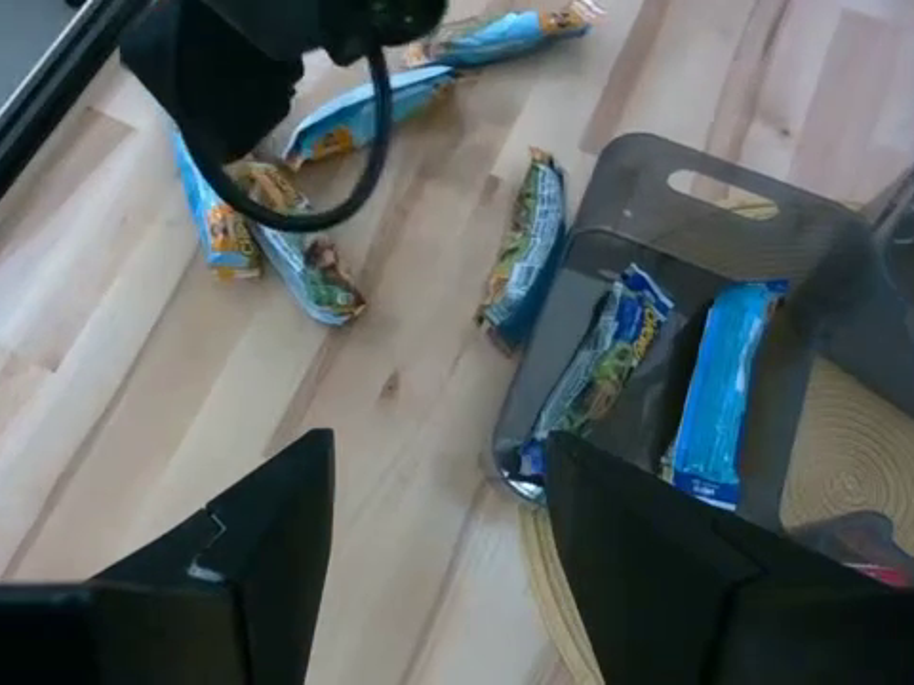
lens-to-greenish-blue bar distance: 36.2 centimeters.
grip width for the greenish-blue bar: 3.4 centimeters.
